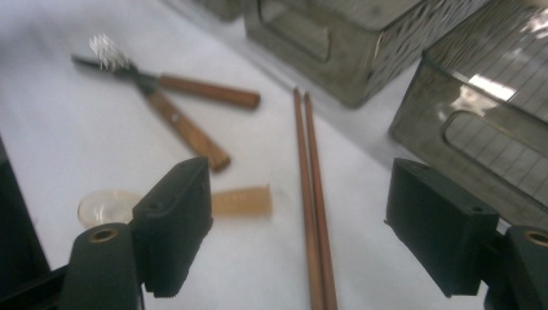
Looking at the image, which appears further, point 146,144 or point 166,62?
point 166,62

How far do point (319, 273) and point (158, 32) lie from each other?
296mm

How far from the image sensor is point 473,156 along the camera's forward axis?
0.173m

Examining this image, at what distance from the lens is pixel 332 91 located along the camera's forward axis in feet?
0.787

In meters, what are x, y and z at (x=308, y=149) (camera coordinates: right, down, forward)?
(0.027, -0.005, 0.222)

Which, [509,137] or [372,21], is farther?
[372,21]

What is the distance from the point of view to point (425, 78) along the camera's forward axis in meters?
0.167

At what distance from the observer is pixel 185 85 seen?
0.250 metres

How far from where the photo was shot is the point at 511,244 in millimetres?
61

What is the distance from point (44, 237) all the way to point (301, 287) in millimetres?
178

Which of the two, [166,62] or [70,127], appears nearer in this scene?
[70,127]

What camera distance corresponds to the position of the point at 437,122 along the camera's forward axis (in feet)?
0.582

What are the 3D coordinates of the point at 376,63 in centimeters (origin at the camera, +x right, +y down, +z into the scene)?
(7.5, -6.6, 20.3)

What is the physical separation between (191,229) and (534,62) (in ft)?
1.098

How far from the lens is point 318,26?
207 mm

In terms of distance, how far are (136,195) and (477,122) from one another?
8.97 inches

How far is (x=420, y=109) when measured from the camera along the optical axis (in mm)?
182

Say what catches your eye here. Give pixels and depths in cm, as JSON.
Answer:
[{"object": "spoon", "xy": [110, 207], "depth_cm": 20.2}]
